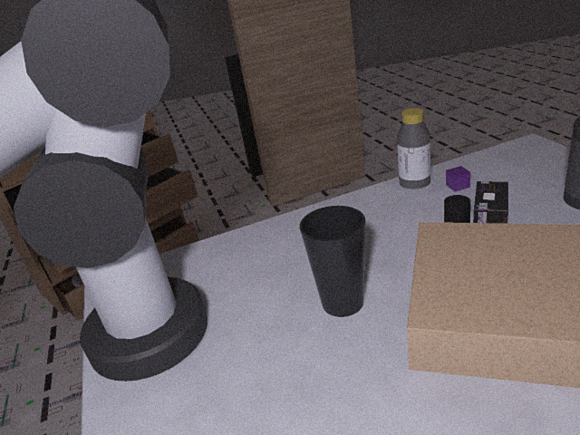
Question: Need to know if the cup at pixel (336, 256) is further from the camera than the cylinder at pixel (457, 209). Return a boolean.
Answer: false

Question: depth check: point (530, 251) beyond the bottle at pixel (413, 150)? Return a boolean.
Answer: false

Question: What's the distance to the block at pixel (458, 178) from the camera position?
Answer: I'd say 0.712 m.

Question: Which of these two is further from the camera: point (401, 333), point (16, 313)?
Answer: Point (16, 313) is the farther one.

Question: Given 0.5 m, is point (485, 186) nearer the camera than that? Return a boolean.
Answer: false

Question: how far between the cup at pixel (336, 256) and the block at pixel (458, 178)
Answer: I'd say 0.318 m.

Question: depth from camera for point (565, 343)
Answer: Roughly 0.394 m from the viewpoint.

